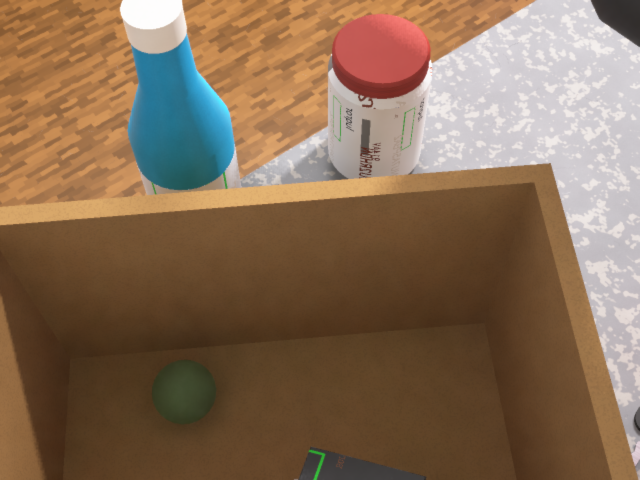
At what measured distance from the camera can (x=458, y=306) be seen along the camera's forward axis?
22.15 inches

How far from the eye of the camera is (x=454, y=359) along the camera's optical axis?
575 mm

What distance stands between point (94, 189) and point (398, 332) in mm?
1219

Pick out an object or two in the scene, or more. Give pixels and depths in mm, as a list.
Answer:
- ball (184, 392): 525 mm

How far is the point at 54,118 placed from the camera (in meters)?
1.78

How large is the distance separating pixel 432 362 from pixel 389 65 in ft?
0.64

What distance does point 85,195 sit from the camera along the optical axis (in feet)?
5.52

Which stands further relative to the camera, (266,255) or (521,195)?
(266,255)

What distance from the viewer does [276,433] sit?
1.806 ft

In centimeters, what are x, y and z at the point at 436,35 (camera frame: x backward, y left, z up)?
(-188.8, -25.3, 44.4)

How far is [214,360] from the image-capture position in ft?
1.89

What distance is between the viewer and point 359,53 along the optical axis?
22.28 inches

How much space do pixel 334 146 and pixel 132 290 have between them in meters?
0.20

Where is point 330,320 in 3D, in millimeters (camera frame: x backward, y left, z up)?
(-563, -7, -52)

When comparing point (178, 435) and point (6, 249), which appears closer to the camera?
point (6, 249)

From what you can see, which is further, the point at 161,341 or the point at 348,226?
the point at 161,341

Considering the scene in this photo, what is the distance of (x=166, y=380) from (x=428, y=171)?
0.26 metres

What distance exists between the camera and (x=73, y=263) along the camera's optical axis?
0.47 m
